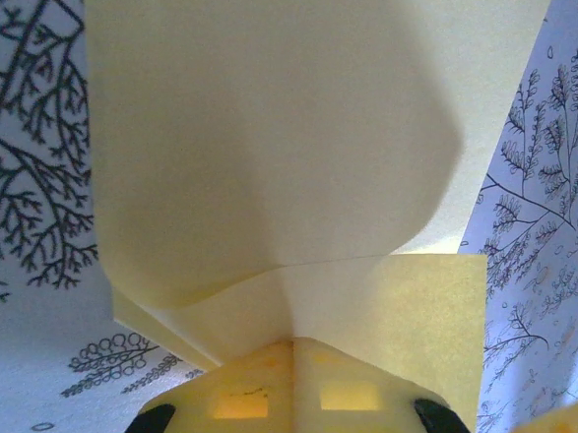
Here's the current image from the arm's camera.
Where along the depth axis is the point at <381, 194>, counting from the camera? (in inches) -> 4 inches
Work out how far the point at <552, 335> is from the point at <226, 284>. (in inches) -> 9 inches
What's the distance between the point at <238, 109> and the point at <381, 374>? (in inches) -> 2 inches
In this image, which is closer: the point at <552, 335> or the point at <411, 395>? -> the point at <411, 395>
